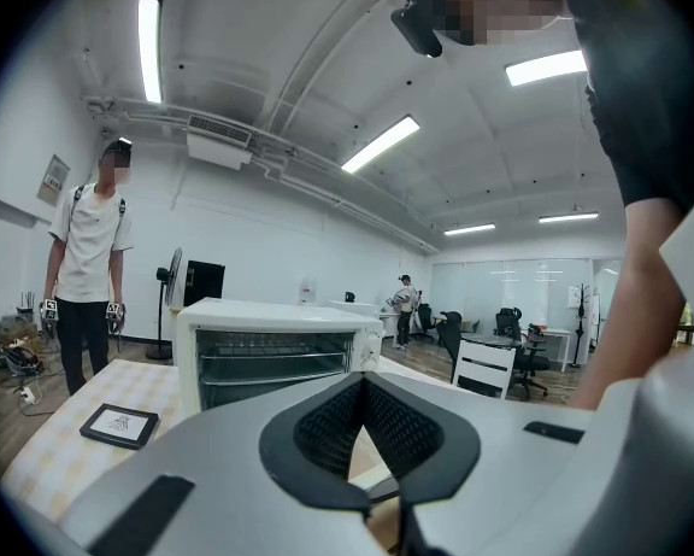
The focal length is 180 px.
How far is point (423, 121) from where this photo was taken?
2075 millimetres

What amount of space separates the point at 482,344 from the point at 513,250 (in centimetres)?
366.1

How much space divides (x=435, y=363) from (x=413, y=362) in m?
0.438

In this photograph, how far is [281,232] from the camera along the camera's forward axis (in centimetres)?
309.3

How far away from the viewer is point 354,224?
3.950 metres

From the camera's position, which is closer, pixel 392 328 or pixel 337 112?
pixel 337 112

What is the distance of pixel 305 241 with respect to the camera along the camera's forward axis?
3.330 m

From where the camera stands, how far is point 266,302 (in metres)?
2.958

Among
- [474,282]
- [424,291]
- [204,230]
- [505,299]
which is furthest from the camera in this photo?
[424,291]

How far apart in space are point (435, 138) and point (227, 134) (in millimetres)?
3066

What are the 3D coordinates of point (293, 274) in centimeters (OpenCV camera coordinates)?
(-96.0, -6.6, 320.5)

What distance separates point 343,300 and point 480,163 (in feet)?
12.538

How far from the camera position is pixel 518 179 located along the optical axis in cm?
251.3

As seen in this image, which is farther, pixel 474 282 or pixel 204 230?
pixel 474 282

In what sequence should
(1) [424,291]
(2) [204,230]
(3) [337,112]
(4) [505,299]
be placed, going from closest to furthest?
(3) [337,112]
(2) [204,230]
(4) [505,299]
(1) [424,291]

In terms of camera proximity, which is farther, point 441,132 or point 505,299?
point 505,299

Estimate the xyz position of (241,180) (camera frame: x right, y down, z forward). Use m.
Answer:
(-1.802, -1.651, 2.674)

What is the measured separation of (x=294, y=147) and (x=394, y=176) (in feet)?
7.346

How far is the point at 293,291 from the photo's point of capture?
3.200 metres

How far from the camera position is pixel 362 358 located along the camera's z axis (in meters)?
0.421

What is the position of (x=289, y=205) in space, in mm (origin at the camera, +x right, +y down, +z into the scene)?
(-1058, -1325, 3165)

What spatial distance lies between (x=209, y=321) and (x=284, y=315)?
0.147m

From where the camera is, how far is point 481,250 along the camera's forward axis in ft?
13.905
